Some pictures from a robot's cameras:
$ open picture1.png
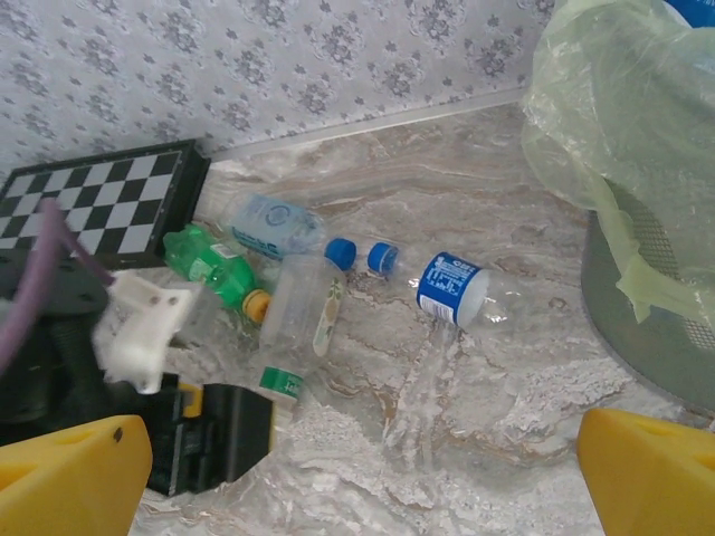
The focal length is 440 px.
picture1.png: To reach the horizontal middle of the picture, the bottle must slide left.
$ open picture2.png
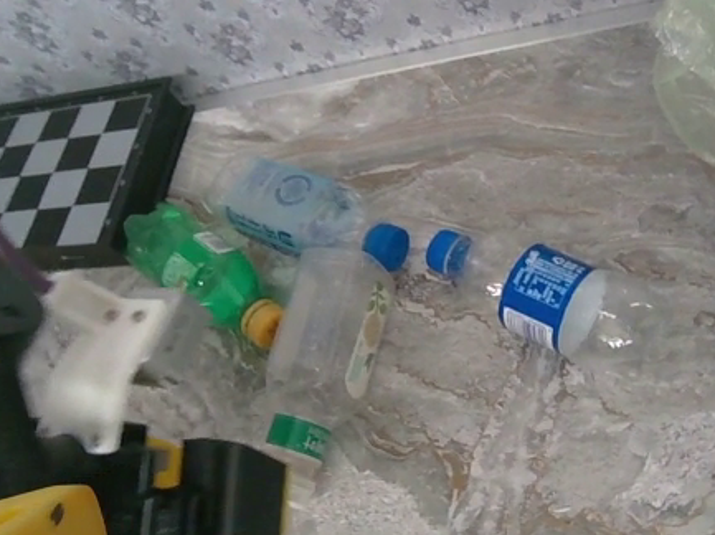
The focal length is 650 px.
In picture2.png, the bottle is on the right.
